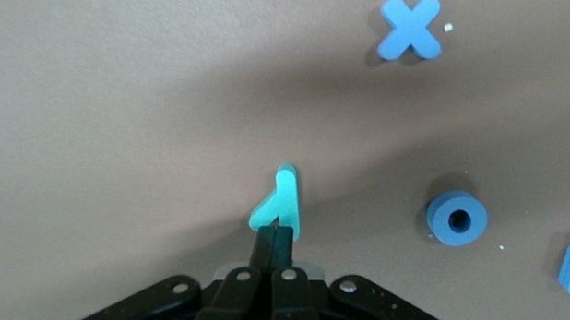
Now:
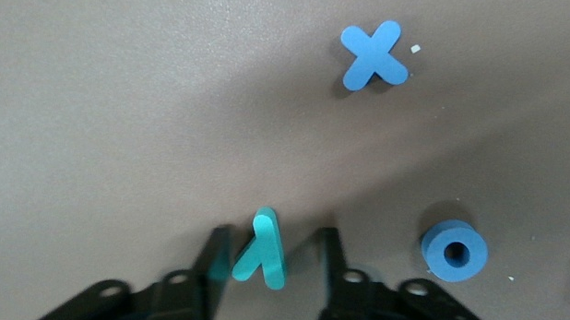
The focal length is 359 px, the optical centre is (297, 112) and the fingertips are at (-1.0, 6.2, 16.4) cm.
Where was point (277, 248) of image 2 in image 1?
[296, 202]
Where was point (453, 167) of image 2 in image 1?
[466, 141]
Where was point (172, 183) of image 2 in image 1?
[186, 145]
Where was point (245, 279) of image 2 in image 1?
[261, 230]
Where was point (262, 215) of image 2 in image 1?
[285, 170]
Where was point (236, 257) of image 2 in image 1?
[254, 209]
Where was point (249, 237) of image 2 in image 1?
[269, 190]
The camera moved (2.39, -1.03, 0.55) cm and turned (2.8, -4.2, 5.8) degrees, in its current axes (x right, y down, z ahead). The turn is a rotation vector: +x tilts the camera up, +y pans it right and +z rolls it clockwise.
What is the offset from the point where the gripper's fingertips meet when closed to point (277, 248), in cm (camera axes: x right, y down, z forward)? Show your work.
Same point in image 1: (296, 202)
Lens distortion: small
Corrected for the turn = (296, 202) rotated by (-2.8, 4.2, -5.8) degrees = (333, 220)
Parallax in x = 333 − 277 = 56 px
Pixels from centre = 333 − 297 = 36 px
Depth = (focal length × move right − pixels from centre × move ahead) / parallax = (359 × 2.39 − 36 × 0.55) / 56 = (858.01 − 19.8) / 56 = 838.21 / 56 = 15.0 cm
Right of the camera = (x − centre x) × depth / focal length = (277 − 297) × 15.0 / 359 = -0.8 cm
Down from the camera = (y − centre y) × depth / focal length = (248 − 112) × 15.0 / 359 = 5.7 cm
From the fingertips = (right, down, depth) − fingertips = (-0.8, 5.7, 15.0) − (-1.0, 6.2, 16.4) = (0.2, -0.5, -1.4) cm
Between the fingers? yes
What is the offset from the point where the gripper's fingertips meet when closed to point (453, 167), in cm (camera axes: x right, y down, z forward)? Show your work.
Same point in image 1: (466, 141)
Lens distortion: small
Corrected for the turn = (466, 141) rotated by (-2.8, 4.2, -5.8) degrees = (503, 141)
Parallax in x = 503 − 453 = 50 px
Pixels from centre = 503 − 297 = 206 px
Depth = (focal length × move right − pixels from centre × move ahead) / parallax = (359 × 2.39 − 206 × 0.55) / 50 = (858.01 − 113.3) / 50 = 744.71 / 50 = 14.9 cm
Right of the camera = (x − centre x) × depth / focal length = (453 − 297) × 14.9 / 359 = 6.5 cm
Down from the camera = (y − centre y) × depth / focal length = (167 − 112) × 14.9 / 359 = 2.3 cm
From the fingertips = (right, down, depth) − fingertips = (6.5, 2.3, 14.9) − (-1.0, 6.2, 16.4) = (7.5, -3.9, -1.5) cm
Between the fingers? no
